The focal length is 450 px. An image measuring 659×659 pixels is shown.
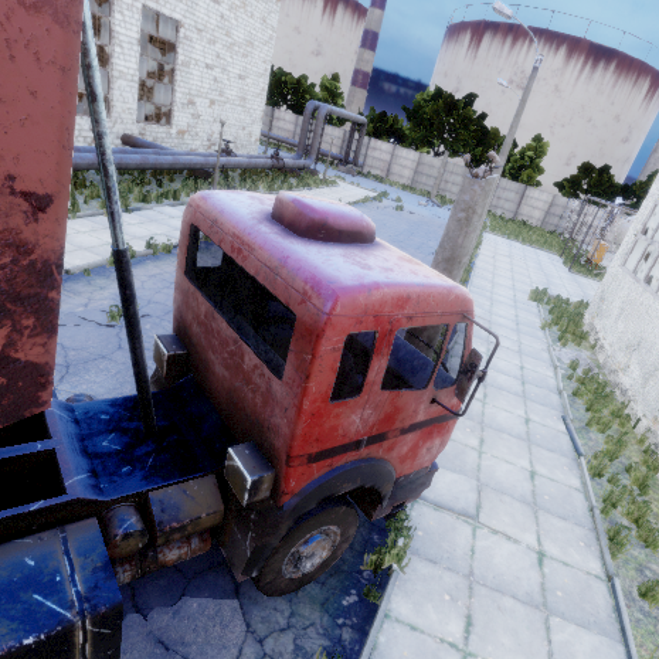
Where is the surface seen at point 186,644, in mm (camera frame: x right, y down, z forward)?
(-1370, 3054, 4386)

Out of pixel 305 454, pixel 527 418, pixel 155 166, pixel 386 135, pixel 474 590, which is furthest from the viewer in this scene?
pixel 386 135

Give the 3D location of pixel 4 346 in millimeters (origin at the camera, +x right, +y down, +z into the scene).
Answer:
(-1379, 77, 2055)

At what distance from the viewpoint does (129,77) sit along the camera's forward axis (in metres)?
23.2

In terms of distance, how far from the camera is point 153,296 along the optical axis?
36.2 feet

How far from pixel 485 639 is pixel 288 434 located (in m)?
3.72

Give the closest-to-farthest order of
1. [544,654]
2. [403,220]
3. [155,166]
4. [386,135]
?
1. [544,654]
2. [155,166]
3. [403,220]
4. [386,135]

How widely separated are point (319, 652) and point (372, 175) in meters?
50.4

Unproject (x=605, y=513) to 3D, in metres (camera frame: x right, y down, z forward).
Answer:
(4.82, 3.20, 7.41)

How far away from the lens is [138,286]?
1134cm

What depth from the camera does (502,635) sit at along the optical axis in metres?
5.08

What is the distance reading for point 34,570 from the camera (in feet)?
10.7

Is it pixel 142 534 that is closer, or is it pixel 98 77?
pixel 98 77

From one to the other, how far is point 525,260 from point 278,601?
2779 centimetres

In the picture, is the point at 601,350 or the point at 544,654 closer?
the point at 544,654

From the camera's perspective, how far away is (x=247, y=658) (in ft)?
14.3

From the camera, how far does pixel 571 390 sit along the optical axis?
1187 cm

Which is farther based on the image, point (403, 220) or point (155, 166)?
point (403, 220)

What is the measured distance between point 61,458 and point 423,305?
3.31m

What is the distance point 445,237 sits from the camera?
5.67 m

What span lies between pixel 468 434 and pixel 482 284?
12.6 metres

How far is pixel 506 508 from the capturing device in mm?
7034

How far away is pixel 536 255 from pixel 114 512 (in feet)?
106
